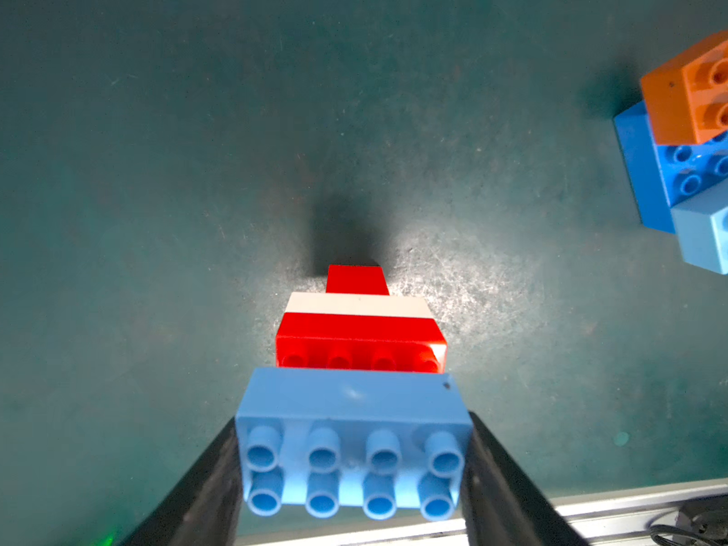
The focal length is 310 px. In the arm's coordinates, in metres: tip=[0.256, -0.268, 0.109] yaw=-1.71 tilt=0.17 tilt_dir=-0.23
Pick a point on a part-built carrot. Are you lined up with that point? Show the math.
Part-built carrot: at (359, 331)
Going straight down, the gripper lands at: (349, 439)
Error right in the picture ≈ 0.003 m
Error up in the picture ≈ 0.027 m
Picture right, in the arm's axes = (cos(yaw), sin(yaw)) = (cos(-1.71), sin(-1.71)) = (-0.139, -0.990)
Picture up, in the arm's axes = (-sin(yaw), cos(yaw)) = (0.990, -0.139)
Move = error right * picture right + error up * picture up = 0.003 * (-0.139, -0.990) + 0.027 * (0.990, -0.139) = (0.026, -0.007) m
Goal = tip + move = (0.256, -0.268) + (0.026, -0.007) = (0.282, -0.275) m
Distance to move = sqrt(0.026^2 + (-0.007)^2) = 0.027 m
Lined up (within 0.02 m)? 0.027 >= 0.02, so no
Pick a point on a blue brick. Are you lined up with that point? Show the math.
Blue brick: at (350, 401)
Going straight down, the gripper lands at: (349, 439)
Error right in the picture ≈ 0.000 m
Error up in the picture ≈ 0.022 m
Picture right, in the arm's axes = (cos(yaw), sin(yaw)) = (cos(-1.71), sin(-1.71)) = (-0.139, -0.990)
Picture up, in the arm's axes = (-sin(yaw), cos(yaw)) = (0.990, -0.139)
Move = error right * picture right + error up * picture up = 0.000 * (-0.139, -0.990) + 0.022 * (0.990, -0.139) = (0.022, -0.003) m
Goal = tip + move = (0.256, -0.268) + (0.022, -0.003) = (0.278, -0.271) m
Distance to move = sqrt(0.022^2 + (-0.003)^2) = 0.022 m
Lined up (within 0.02 m)? 0.022 >= 0.02, so no
